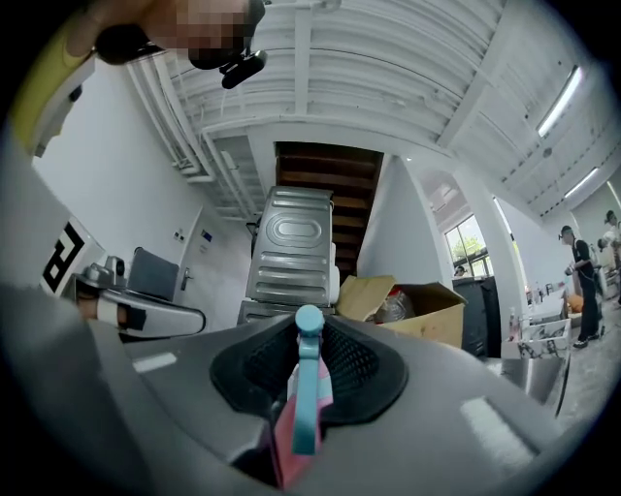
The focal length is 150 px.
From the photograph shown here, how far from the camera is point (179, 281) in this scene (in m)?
1.632

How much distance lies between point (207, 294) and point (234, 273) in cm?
100.8

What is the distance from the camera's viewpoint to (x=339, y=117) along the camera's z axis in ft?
3.562

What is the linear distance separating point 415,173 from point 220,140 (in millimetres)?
2269

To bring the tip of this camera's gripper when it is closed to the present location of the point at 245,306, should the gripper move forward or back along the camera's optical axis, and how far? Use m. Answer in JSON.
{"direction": "forward", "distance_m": 0.625}

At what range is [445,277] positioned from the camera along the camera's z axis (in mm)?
794

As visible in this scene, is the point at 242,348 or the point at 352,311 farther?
the point at 352,311

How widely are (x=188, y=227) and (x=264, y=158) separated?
150.0cm

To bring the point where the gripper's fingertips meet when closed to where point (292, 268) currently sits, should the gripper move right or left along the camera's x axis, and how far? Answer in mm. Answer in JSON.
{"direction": "left", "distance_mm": 105}

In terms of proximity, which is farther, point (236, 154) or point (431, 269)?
point (236, 154)

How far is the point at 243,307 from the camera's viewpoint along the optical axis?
0.729 metres

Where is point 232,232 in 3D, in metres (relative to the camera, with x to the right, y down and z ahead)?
(-1.808, -0.314, 3.085)

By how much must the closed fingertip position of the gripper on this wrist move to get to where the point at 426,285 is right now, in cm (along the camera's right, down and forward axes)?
(53.9, 13.1, 46.2)

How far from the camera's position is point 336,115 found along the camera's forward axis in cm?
110.3

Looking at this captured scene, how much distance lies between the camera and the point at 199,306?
2017 mm

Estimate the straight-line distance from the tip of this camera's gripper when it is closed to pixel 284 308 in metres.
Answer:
0.715

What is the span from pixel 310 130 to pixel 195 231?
2.144 metres

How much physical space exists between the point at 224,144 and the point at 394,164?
2.091 m

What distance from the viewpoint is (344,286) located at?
1034mm

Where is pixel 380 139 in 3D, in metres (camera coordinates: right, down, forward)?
(0.685, -1.065, 1.189)

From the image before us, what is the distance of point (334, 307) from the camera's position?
0.909 metres

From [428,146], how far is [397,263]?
1318 millimetres

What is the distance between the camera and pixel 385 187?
1.639 metres

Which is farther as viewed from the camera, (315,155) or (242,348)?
(315,155)

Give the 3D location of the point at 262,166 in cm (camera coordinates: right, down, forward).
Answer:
(-59.6, -96.2, 159.0)

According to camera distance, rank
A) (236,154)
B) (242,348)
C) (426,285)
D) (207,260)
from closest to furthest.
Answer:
(242,348), (426,285), (236,154), (207,260)

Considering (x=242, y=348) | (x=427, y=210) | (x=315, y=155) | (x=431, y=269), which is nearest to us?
(x=242, y=348)
